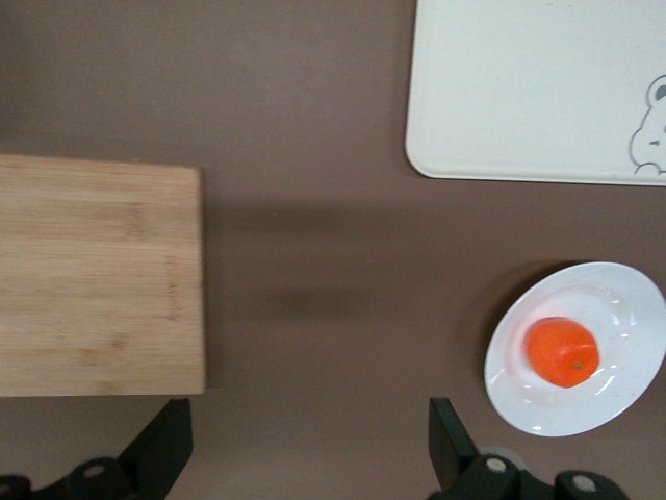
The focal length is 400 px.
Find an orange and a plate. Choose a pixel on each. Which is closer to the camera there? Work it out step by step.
Orange: at (563, 352), depth ≈ 43.7 cm
Plate: at (624, 401), depth ≈ 50.6 cm
Compare the depths: 43.7 < 50.6
Closer: orange
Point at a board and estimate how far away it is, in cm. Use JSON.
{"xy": [98, 275], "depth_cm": 37.9}
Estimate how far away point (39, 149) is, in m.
0.355
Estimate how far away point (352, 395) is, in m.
0.471
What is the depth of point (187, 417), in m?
0.146
